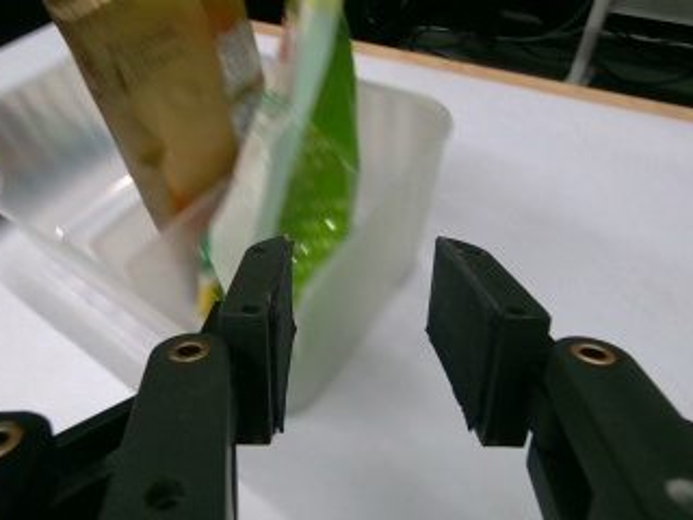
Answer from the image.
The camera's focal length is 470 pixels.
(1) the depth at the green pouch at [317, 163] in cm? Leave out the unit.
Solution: 16.3
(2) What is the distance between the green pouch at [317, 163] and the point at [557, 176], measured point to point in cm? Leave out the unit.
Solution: 21.3
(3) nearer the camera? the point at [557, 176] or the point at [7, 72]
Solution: point at [557, 176]
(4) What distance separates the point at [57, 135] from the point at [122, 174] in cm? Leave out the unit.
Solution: 5.0
